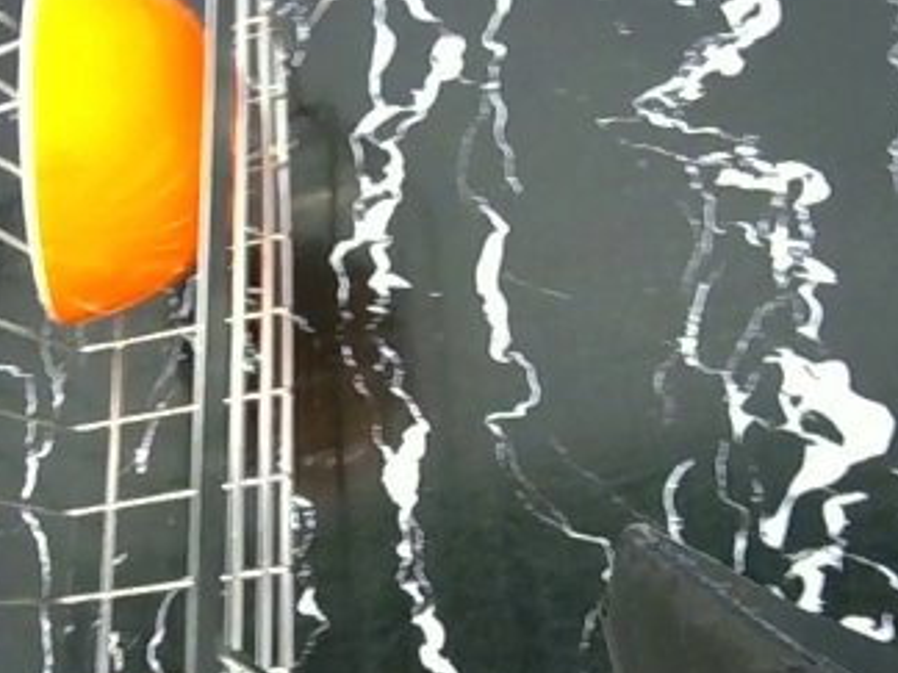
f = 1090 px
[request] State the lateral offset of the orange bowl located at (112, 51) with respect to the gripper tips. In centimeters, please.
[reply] 4.9 centimeters left.
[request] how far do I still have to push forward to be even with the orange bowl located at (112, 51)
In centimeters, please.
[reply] About 18.7 centimeters.
